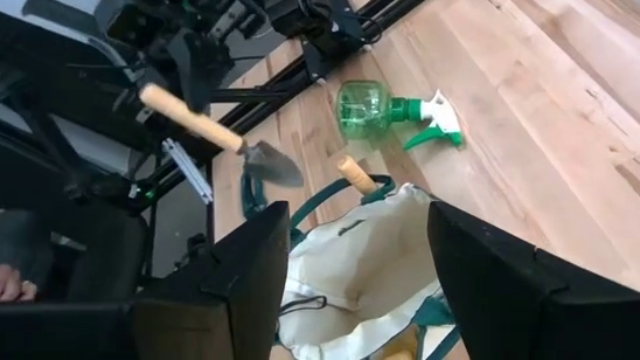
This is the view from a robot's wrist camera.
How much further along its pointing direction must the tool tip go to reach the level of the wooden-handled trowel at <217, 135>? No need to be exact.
Approx. 0.22 m.
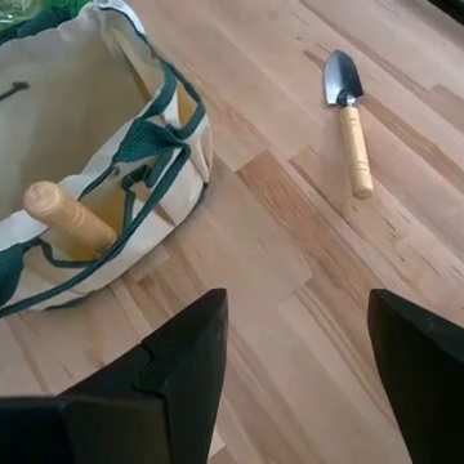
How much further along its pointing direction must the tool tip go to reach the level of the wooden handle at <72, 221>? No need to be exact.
Approx. 0.08 m.
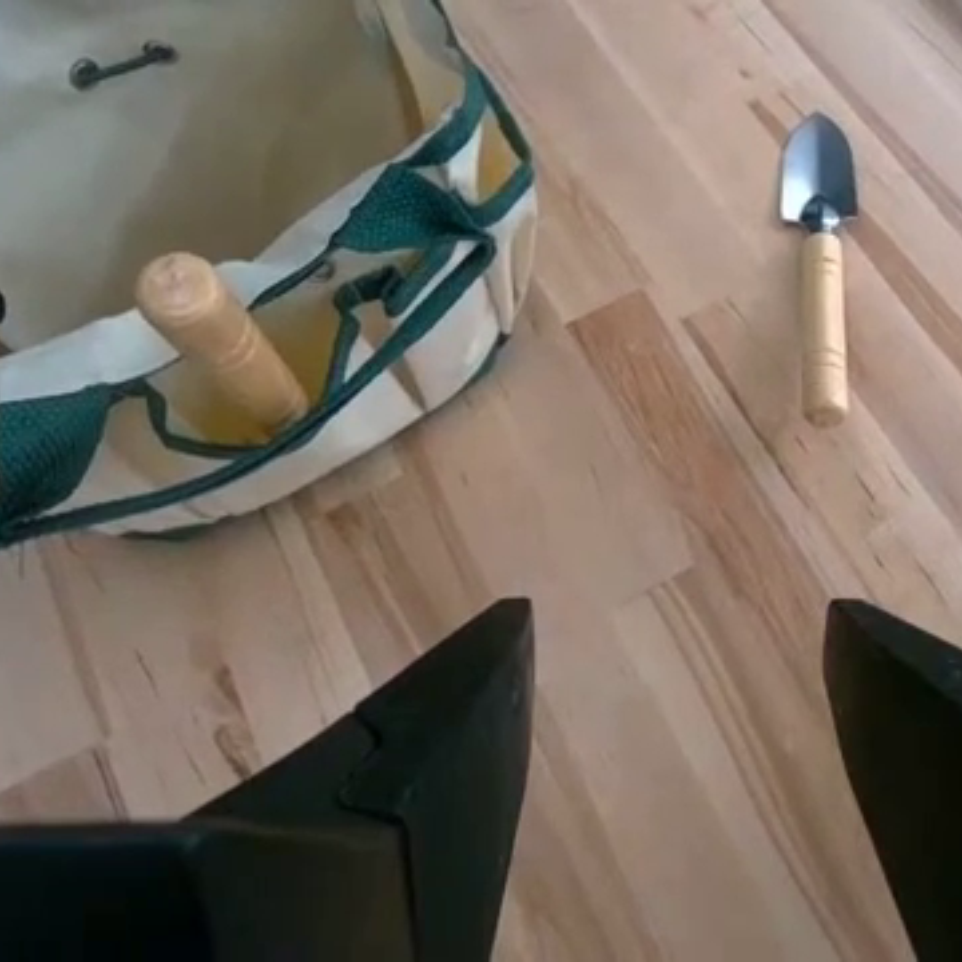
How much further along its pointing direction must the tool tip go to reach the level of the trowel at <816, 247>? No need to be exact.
Approx. 0.29 m.
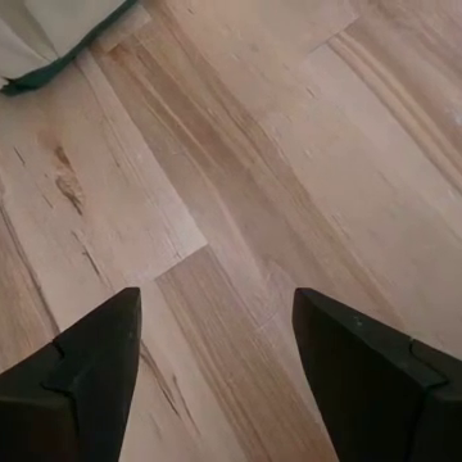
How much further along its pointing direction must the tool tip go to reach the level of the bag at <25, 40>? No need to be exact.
Approx. 0.16 m.
